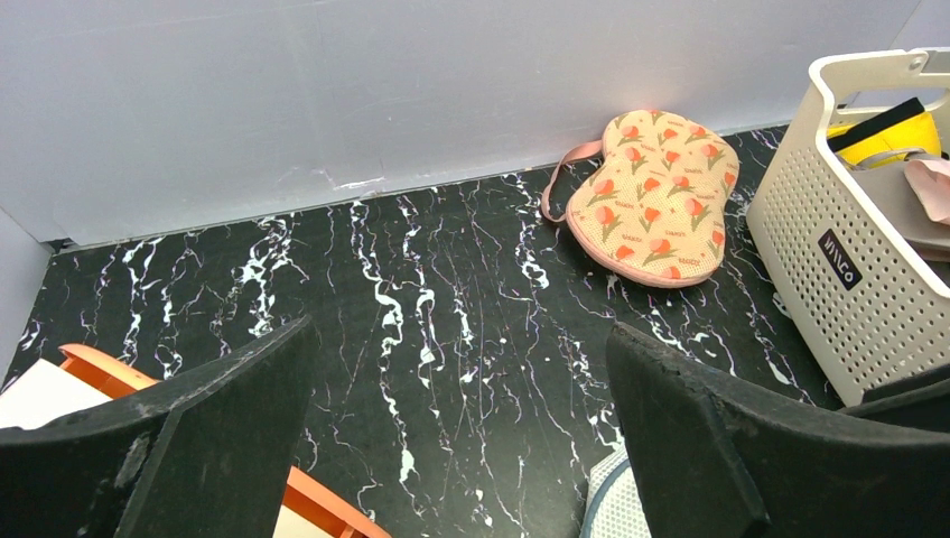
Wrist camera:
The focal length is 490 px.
Query: Is the white basket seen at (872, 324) sitting left or right of the fingertips?
Result: right
Query: Along the gripper's pointing direction, would the white basket lie beyond a 0.3 meters advance? Reply YES or NO.
Result: NO
